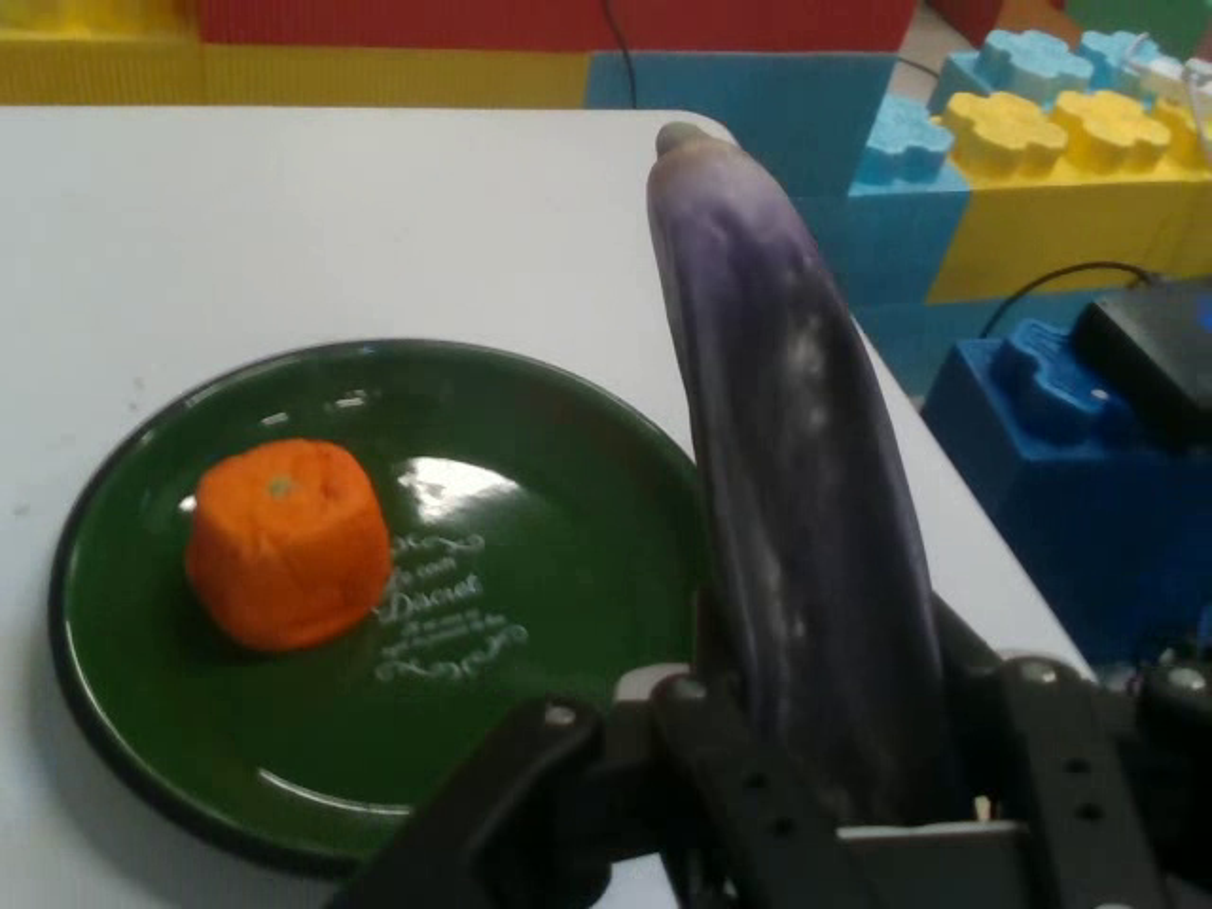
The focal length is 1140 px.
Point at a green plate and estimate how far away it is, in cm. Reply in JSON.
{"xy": [548, 569], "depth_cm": 42.2}
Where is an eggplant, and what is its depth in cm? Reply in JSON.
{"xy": [807, 512], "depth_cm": 16.0}
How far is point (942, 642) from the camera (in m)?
0.159
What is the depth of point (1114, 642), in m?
1.136
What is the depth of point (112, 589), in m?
0.367
